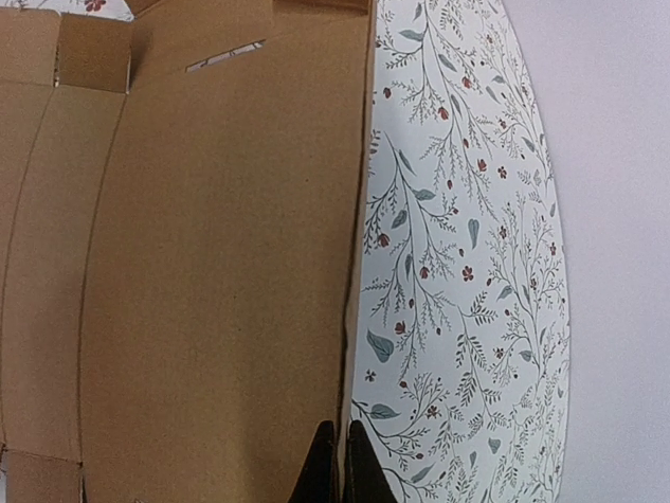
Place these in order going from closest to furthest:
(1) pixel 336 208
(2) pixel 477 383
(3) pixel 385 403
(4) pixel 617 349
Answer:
(1) pixel 336 208 < (3) pixel 385 403 < (2) pixel 477 383 < (4) pixel 617 349

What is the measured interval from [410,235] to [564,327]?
32.5cm

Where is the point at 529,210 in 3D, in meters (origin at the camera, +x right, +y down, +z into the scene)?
(0.252, -0.053, 0.419)

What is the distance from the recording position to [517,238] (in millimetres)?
399

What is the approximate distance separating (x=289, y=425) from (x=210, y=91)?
0.162m

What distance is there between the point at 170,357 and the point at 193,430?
35 mm

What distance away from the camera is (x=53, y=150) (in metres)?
0.175

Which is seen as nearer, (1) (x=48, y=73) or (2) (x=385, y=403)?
(1) (x=48, y=73)

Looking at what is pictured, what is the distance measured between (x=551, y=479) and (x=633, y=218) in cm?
42.5

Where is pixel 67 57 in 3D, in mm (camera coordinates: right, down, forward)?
(-177, -127, 168)

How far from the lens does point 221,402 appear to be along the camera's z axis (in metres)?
0.136

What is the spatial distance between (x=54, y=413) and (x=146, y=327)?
0.335 feet

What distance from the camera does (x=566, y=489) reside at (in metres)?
0.439

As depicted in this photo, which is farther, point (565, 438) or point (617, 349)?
point (565, 438)

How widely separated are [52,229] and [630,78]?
0.622 metres

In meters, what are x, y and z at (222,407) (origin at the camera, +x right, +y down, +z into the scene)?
(-0.046, 0.064, 0.135)

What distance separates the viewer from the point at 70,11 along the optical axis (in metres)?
0.188

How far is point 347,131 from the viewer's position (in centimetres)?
14.0

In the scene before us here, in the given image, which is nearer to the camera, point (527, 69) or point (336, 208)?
point (336, 208)

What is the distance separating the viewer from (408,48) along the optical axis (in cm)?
34.3

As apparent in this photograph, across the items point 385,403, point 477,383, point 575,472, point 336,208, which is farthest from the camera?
point 575,472

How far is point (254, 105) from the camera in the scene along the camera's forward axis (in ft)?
0.517

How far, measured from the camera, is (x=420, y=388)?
0.314 m
